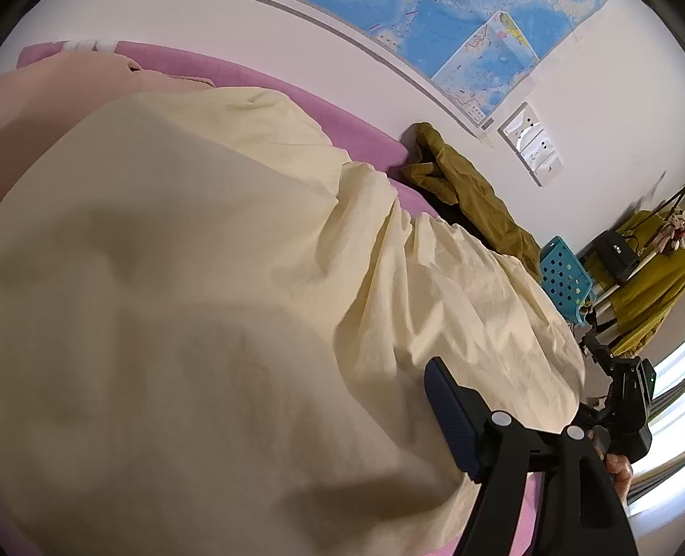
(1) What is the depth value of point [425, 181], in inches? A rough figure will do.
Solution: about 15 in
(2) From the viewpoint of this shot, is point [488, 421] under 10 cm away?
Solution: yes
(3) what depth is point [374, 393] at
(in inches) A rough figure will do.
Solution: about 4 in
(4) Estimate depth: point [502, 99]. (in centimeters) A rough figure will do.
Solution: about 35 cm
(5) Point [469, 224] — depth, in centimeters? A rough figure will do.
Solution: about 40 cm
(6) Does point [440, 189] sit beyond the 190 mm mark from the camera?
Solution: yes
